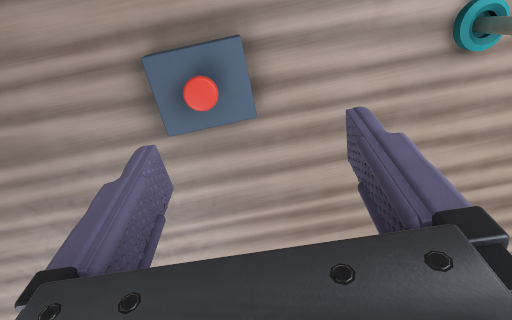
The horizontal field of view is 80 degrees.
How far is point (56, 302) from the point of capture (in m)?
0.066

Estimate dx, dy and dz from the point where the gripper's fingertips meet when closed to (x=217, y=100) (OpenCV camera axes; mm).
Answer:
(-51, -77, 264)

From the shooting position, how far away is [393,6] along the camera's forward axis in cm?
41.8

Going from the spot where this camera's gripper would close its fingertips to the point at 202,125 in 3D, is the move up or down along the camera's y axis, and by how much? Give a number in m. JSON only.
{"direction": "up", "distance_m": 0.044}

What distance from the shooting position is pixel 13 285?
0.569 metres

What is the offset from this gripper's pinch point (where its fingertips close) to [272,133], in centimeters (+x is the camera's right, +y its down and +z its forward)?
(2.7, -3.8, 33.0)

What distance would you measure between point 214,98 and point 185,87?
0.038m

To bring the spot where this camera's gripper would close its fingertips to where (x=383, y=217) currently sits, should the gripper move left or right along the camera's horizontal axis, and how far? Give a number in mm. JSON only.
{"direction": "right", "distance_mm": 48}

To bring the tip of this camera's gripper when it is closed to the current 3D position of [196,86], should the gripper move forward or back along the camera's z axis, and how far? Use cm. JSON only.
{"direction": "forward", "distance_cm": 22.4}

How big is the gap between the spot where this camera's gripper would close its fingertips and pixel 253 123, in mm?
324

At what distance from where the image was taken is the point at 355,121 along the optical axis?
130 mm

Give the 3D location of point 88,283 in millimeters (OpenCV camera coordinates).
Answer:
(-38, 28, 69)

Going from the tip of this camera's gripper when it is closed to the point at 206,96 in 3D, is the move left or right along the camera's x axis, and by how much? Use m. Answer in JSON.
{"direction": "left", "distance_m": 0.061}

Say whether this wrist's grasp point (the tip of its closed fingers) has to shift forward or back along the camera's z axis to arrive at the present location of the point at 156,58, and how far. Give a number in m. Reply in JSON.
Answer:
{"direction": "forward", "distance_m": 0.234}

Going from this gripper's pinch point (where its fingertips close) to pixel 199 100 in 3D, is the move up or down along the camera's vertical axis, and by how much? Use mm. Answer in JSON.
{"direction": "up", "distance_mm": 71}

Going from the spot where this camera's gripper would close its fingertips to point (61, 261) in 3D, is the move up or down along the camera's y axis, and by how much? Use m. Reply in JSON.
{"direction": "down", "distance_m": 0.034}

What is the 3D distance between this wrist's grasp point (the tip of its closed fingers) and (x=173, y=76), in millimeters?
287

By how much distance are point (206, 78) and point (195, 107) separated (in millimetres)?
39

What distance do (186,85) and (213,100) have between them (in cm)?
3.7

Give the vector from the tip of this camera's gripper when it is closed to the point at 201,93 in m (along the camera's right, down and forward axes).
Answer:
(-0.067, -0.079, 0.229)
